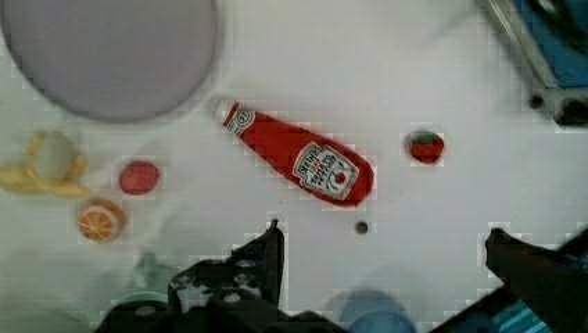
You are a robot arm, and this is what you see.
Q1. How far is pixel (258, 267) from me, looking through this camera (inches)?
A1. 4.7 in

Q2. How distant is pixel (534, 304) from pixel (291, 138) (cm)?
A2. 31.9 cm

